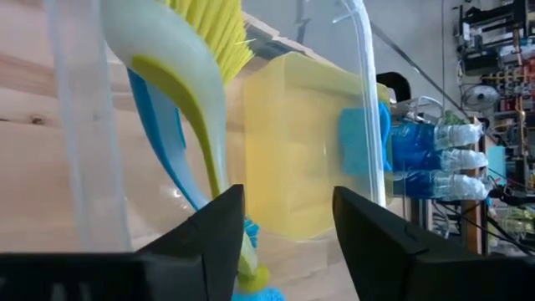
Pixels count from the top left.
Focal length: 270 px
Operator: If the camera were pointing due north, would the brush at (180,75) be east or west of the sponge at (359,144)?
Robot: west
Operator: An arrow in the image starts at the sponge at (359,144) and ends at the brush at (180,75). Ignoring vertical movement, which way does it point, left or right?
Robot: left
